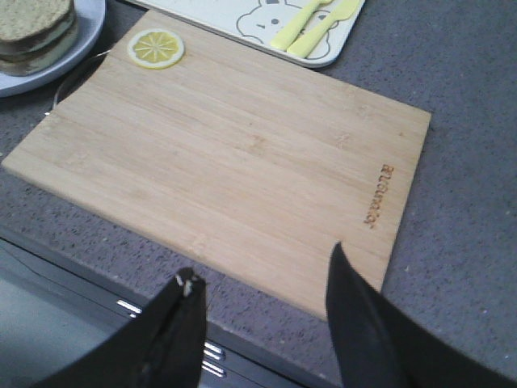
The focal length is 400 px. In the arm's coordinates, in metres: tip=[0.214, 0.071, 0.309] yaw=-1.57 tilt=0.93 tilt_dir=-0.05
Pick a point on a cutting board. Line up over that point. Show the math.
Cutting board: at (248, 161)
Going straight down, the gripper lands at: (249, 377)
Gap right in the picture ≈ -0.001 m
Gap up in the picture ≈ 0.174 m
Picture right, in the arm's axes = (cos(yaw), sin(yaw)) = (cos(-1.57), sin(-1.57)) = (0.001, -1.000)
Picture up, in the arm's axes = (-sin(yaw), cos(yaw)) = (1.000, 0.001)
Move = gap right * picture right + gap up * picture up = -0.001 * (0.001, -1.000) + 0.174 * (1.000, 0.001) = (0.174, 0.001) m
Goal = tip + move = (0.214, 0.071) + (0.174, 0.001) = (0.388, 0.072) m
Distance to move = sqrt(0.174^2 + 0.001^2) = 0.174 m
Lined up already (within 0.02 m)? 0.174 >= 0.02, so no
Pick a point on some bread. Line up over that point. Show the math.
Bread: at (38, 28)
Going straight down, the gripper lands at: (249, 377)
Gap right in the picture ≈ -0.203 m
Gap up in the picture ≈ 0.299 m
Picture right, in the arm's axes = (cos(yaw), sin(yaw)) = (cos(-1.57), sin(-1.57)) = (0.001, -1.000)
Picture up, in the arm's axes = (-sin(yaw), cos(yaw)) = (1.000, 0.001)
Move = gap right * picture right + gap up * picture up = -0.203 * (0.001, -1.000) + 0.299 * (1.000, 0.001) = (0.299, 0.203) m
Goal = tip + move = (0.214, 0.071) + (0.299, 0.203) = (0.513, 0.274) m
Distance to move = sqrt(0.299^2 + 0.203^2) = 0.361 m
Lined up already (within 0.02 m)? 0.361 >= 0.02, so no
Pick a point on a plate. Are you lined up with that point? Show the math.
Plate: at (89, 28)
Going straight down, the gripper lands at: (249, 377)
Gap right in the picture ≈ -0.170 m
Gap up in the picture ≈ 0.337 m
Picture right, in the arm's axes = (cos(yaw), sin(yaw)) = (cos(-1.57), sin(-1.57)) = (0.001, -1.000)
Picture up, in the arm's axes = (-sin(yaw), cos(yaw)) = (1.000, 0.001)
Move = gap right * picture right + gap up * picture up = -0.170 * (0.001, -1.000) + 0.337 * (1.000, 0.001) = (0.337, 0.170) m
Goal = tip + move = (0.214, 0.071) + (0.337, 0.170) = (0.551, 0.241) m
Distance to move = sqrt(0.337^2 + 0.170^2) = 0.377 m
Lined up (within 0.02 m)? 0.377 >= 0.02, so no
